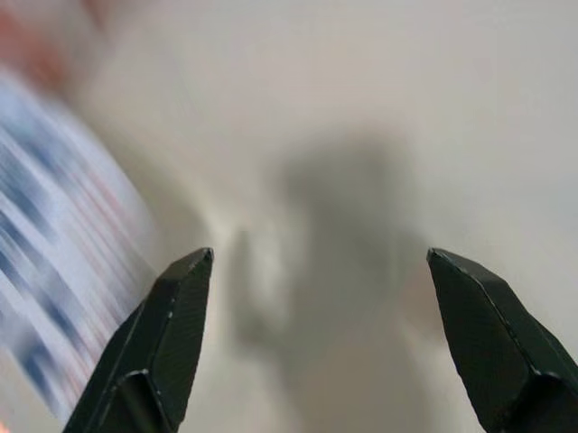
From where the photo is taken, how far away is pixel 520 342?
2.64 inches

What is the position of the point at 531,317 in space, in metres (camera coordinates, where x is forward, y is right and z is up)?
(0.073, 0.049, -0.022)

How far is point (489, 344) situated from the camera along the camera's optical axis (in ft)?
0.245

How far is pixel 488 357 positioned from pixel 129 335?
0.073m

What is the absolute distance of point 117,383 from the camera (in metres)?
0.063

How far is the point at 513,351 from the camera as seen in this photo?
67 mm

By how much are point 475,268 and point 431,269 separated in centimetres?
1.7

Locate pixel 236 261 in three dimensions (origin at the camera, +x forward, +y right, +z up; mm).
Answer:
(148, -21, -20)

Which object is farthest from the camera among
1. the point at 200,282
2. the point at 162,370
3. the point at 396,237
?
the point at 396,237

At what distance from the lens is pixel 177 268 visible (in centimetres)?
8.9

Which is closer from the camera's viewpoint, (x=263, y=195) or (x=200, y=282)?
(x=200, y=282)

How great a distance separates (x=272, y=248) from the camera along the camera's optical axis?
0.147m

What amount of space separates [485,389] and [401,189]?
7.5cm

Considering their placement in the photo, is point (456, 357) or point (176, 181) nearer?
point (456, 357)

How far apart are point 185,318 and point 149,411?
20 millimetres

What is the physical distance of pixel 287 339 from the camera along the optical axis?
13.2cm

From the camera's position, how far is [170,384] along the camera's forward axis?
0.227 feet

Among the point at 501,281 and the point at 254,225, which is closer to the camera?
the point at 501,281

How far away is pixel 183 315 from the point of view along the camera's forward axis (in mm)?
81

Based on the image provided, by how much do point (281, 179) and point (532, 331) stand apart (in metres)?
0.101

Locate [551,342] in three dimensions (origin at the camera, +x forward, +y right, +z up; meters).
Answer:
(0.067, 0.050, -0.025)

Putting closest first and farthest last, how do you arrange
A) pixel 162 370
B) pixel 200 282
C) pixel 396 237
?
pixel 162 370 → pixel 200 282 → pixel 396 237
